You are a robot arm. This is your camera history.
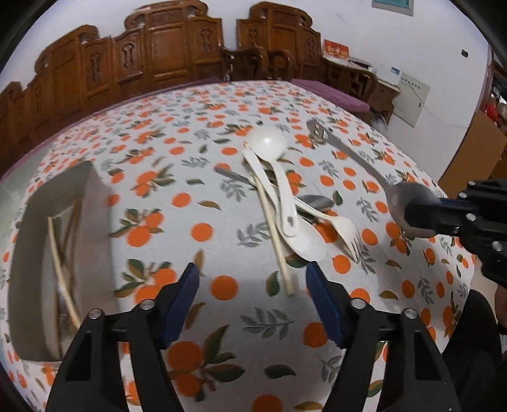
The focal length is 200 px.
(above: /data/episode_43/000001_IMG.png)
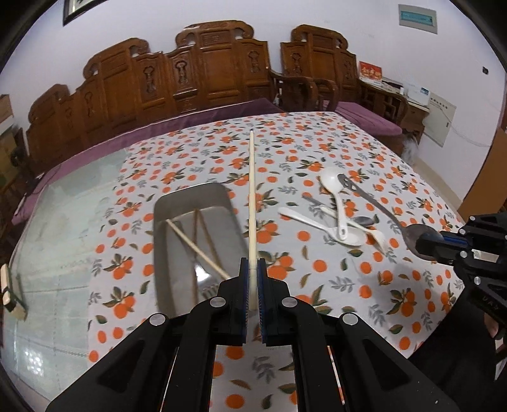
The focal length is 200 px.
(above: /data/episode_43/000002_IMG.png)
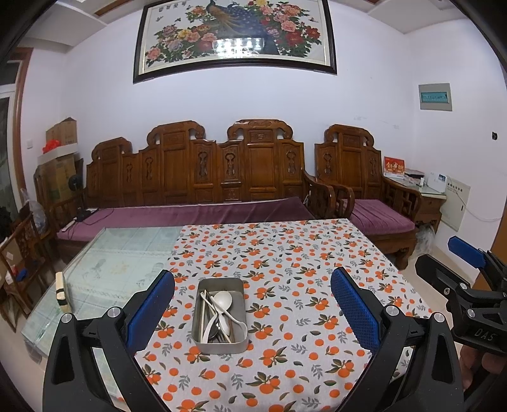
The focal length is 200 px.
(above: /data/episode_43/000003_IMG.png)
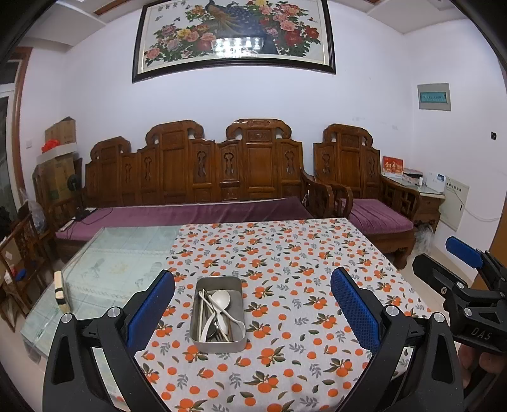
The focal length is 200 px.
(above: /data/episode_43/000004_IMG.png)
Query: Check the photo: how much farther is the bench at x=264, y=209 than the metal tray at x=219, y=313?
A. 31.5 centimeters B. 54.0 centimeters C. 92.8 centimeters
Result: C. 92.8 centimeters
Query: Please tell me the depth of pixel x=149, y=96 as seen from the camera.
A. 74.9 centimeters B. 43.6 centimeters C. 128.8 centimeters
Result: C. 128.8 centimeters
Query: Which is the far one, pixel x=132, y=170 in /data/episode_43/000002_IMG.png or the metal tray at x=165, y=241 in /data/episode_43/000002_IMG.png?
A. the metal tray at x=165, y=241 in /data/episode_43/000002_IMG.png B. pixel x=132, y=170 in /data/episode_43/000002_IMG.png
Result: B. pixel x=132, y=170 in /data/episode_43/000002_IMG.png
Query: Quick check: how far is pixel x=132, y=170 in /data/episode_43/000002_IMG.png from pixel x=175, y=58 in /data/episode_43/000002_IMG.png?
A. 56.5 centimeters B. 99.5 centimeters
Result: B. 99.5 centimeters
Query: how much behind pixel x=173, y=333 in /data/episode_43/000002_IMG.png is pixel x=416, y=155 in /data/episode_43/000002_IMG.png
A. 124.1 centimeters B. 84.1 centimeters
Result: A. 124.1 centimeters
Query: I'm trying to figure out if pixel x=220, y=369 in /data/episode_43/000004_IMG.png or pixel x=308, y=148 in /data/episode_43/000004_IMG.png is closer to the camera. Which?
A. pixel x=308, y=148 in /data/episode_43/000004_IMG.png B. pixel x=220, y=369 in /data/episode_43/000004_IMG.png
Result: B. pixel x=220, y=369 in /data/episode_43/000004_IMG.png
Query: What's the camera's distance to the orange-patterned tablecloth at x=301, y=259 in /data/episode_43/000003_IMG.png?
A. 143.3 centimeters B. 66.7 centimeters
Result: B. 66.7 centimeters
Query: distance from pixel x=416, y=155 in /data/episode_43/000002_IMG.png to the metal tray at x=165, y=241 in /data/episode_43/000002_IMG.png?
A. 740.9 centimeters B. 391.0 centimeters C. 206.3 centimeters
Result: C. 206.3 centimeters
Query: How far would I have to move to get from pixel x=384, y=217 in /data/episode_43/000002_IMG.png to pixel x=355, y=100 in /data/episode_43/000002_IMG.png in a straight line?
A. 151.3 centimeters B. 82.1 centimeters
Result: A. 151.3 centimeters
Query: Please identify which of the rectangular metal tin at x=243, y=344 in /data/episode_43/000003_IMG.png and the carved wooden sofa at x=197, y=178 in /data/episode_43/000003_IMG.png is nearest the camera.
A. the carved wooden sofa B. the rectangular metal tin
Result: B. the rectangular metal tin
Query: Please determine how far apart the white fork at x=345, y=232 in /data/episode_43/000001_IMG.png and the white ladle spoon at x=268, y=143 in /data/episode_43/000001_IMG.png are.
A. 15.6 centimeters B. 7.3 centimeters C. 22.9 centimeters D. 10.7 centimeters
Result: A. 15.6 centimeters
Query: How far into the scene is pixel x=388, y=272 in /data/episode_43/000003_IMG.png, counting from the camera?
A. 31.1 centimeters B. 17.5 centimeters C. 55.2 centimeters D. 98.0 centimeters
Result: C. 55.2 centimeters
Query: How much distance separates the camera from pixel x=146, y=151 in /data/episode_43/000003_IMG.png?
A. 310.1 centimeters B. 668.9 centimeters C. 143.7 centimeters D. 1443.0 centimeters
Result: C. 143.7 centimeters
